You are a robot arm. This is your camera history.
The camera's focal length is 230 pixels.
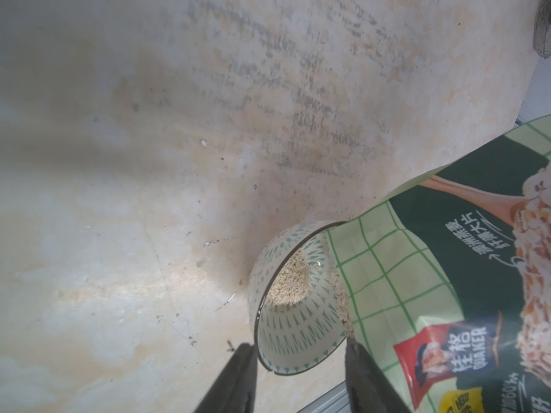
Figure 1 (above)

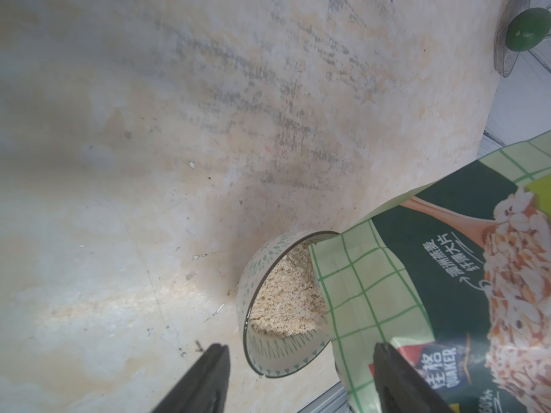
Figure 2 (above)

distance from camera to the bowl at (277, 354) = 0.190 meters.
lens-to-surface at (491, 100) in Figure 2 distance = 0.517 meters.
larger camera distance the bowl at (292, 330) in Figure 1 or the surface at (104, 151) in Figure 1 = The bowl at (292, 330) in Figure 1.
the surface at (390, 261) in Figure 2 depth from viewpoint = 0.128 meters.
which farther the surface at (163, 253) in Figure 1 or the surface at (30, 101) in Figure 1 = The surface at (163, 253) in Figure 1.
